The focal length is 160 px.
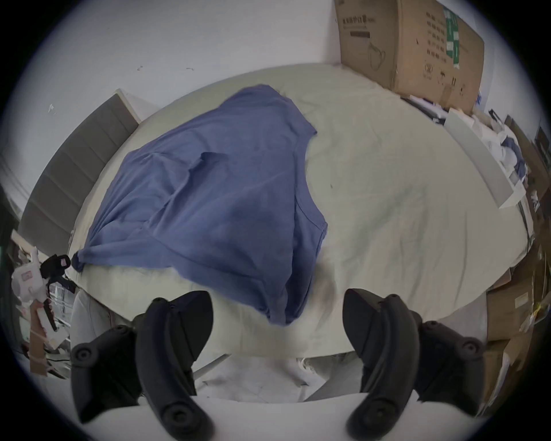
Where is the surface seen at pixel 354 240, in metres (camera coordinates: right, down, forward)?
(0.084, 0.021, 0.161)

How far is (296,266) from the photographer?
0.565 ft

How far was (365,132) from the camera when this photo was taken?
24.1cm

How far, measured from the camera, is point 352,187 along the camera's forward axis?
0.19m

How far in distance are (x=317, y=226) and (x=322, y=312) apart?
9.0 cm

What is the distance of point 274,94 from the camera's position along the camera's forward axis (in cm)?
37.3

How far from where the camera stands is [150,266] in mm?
189

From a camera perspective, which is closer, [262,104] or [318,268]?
[318,268]

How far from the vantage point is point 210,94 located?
55.6cm

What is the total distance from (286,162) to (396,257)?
19.0 cm

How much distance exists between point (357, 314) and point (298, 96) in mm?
474

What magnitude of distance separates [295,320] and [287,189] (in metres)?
0.15

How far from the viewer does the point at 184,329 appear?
6.8 centimetres

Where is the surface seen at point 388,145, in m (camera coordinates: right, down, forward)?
(0.196, -0.131, 0.220)

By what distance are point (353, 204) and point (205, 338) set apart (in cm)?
19.6

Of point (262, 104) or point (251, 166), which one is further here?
point (262, 104)

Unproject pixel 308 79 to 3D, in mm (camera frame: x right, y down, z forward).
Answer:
(118, -496, 427)

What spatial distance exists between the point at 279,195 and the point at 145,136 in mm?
742

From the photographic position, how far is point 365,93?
0.33m

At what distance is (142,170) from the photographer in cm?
31.5

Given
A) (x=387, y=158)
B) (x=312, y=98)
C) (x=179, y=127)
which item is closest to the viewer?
(x=387, y=158)

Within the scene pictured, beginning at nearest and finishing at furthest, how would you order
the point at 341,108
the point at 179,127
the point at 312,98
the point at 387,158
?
1. the point at 387,158
2. the point at 341,108
3. the point at 312,98
4. the point at 179,127

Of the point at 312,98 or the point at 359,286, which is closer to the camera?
the point at 359,286
